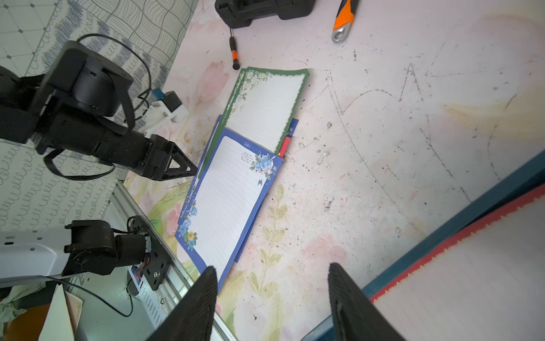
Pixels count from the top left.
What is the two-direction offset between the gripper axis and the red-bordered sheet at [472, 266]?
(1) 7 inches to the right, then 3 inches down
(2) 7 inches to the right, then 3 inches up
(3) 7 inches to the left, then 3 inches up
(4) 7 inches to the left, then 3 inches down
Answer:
1
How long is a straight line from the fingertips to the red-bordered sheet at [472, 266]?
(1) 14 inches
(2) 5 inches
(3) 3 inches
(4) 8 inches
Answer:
4
